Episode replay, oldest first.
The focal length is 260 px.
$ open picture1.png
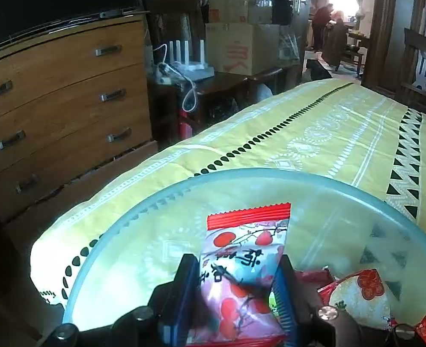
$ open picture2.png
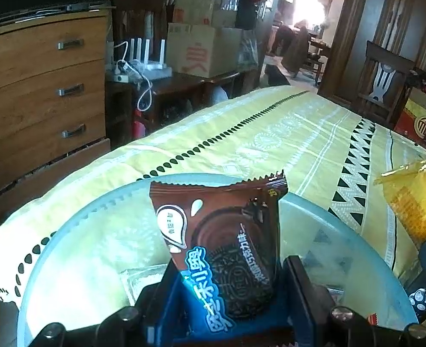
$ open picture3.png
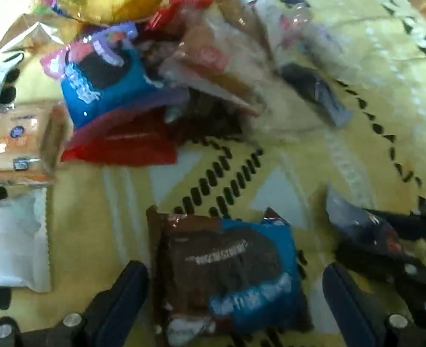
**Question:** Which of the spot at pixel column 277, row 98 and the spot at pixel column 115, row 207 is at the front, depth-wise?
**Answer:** The spot at pixel column 115, row 207.

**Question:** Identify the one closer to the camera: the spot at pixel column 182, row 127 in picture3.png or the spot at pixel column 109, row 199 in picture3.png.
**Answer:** The spot at pixel column 109, row 199 in picture3.png.

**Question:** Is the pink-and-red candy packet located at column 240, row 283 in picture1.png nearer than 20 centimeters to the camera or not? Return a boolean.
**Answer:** True

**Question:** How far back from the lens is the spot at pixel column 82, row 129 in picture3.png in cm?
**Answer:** 11.5 centimeters.

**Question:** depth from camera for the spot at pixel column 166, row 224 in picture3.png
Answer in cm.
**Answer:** 11.1 centimeters.

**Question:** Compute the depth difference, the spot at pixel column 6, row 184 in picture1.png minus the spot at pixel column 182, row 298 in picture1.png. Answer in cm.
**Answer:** 61.5 centimeters.

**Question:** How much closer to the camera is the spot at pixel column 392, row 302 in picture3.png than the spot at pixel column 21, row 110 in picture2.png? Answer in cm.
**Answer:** 57.6 centimeters.

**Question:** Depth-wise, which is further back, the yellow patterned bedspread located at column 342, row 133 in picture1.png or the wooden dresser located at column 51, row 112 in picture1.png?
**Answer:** The wooden dresser.

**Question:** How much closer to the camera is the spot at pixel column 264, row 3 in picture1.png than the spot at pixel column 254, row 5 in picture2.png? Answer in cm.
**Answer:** 36.0 centimeters.

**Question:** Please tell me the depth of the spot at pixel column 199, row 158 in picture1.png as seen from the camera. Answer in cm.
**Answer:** 50.8 centimeters.

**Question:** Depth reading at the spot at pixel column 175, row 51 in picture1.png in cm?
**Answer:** 130.9 centimeters.

